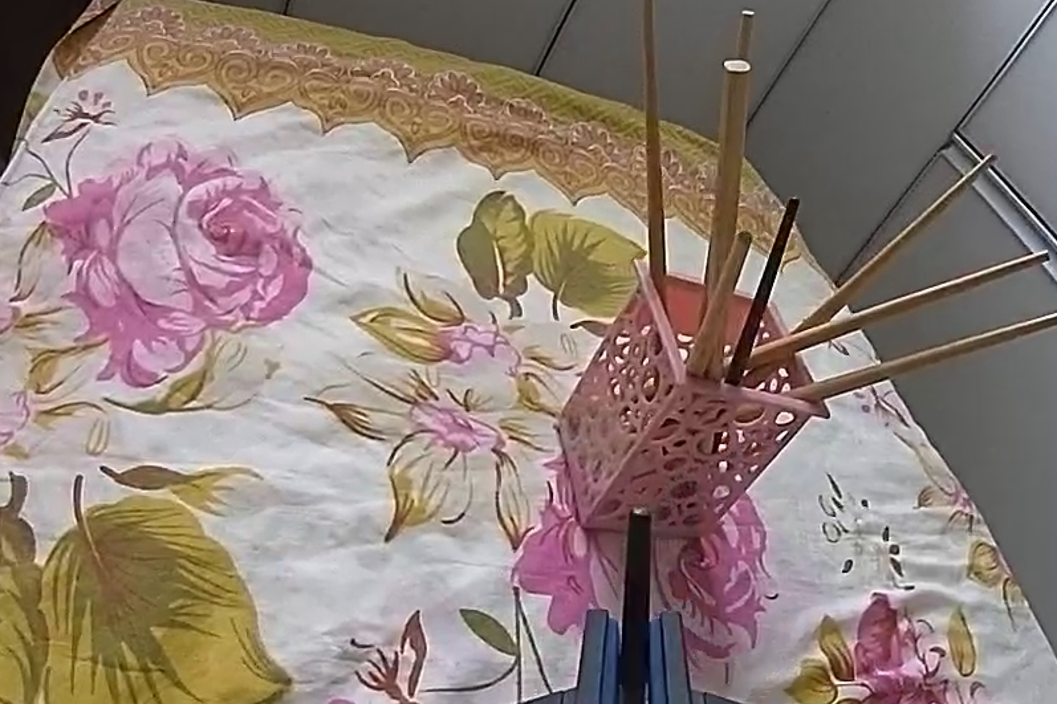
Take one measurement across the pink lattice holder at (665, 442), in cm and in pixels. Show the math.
Real size ~ 9.2 cm
Edges: (590, 363), (747, 487)
Apparent size = sqrt((747 - 590)**2 + (487 - 363)**2) = 200 px
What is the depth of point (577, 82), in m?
1.22
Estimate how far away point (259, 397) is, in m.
0.33
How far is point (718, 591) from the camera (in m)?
0.39
